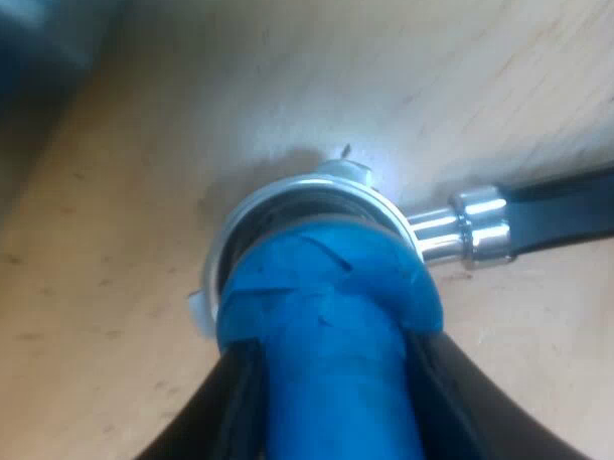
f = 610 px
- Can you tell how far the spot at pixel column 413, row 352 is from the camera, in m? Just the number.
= 0.107
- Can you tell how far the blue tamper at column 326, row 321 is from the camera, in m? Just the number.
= 0.108
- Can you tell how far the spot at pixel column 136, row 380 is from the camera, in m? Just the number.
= 0.201
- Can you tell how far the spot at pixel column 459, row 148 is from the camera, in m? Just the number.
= 0.197
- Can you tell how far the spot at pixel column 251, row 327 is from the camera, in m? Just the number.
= 0.115
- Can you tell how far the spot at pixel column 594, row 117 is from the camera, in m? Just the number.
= 0.199
